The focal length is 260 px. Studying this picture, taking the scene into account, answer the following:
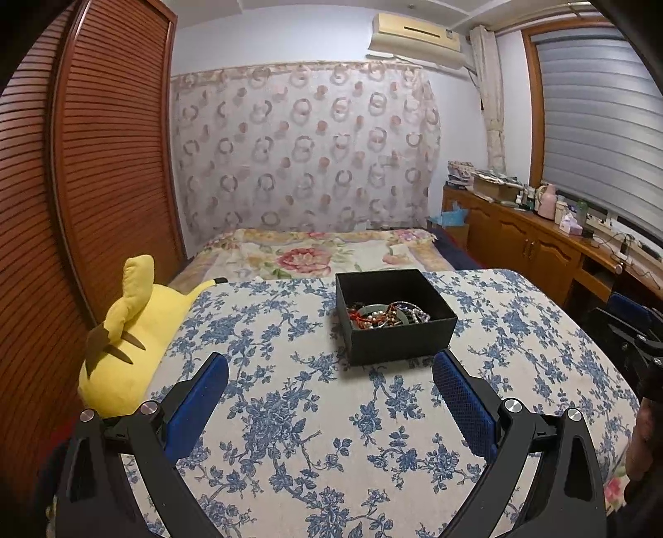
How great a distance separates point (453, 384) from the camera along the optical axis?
0.288 feet

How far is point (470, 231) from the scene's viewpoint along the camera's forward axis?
1.834 metres

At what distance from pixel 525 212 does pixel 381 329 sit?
69.71 inches

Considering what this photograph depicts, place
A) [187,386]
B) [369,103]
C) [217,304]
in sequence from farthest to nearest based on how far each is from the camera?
[369,103], [217,304], [187,386]

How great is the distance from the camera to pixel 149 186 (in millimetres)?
849

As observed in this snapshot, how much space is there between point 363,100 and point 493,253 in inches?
62.67

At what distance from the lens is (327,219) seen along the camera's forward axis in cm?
218.5

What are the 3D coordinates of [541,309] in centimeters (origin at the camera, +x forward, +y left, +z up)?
(35.9, -39.7, -5.2)

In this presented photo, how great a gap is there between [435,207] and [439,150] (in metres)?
0.553

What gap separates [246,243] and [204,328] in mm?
1059

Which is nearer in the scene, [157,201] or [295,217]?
[157,201]

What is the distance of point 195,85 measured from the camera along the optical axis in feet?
4.696

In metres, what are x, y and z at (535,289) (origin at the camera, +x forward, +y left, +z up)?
(0.420, -0.442, -0.017)

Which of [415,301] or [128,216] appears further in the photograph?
[128,216]

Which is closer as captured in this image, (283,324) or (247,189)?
(283,324)

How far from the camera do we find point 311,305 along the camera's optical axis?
0.397 m

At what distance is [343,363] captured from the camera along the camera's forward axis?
289mm

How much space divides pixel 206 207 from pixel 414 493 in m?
2.322

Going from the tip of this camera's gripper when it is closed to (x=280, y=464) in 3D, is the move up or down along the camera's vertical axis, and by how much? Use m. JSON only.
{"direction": "down", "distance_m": 0.125}

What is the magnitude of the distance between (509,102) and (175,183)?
9.913 feet

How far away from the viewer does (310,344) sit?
320 millimetres

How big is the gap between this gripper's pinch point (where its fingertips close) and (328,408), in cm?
14.0

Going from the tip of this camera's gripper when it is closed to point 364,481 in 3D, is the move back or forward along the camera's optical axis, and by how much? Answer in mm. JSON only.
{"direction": "forward", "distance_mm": 34}

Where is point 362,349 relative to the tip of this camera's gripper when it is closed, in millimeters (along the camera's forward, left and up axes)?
(141, -35, -39)

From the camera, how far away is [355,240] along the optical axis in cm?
143.0

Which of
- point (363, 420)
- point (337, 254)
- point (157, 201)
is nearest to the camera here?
point (363, 420)

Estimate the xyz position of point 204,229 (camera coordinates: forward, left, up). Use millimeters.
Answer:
(2065, 1146, 468)
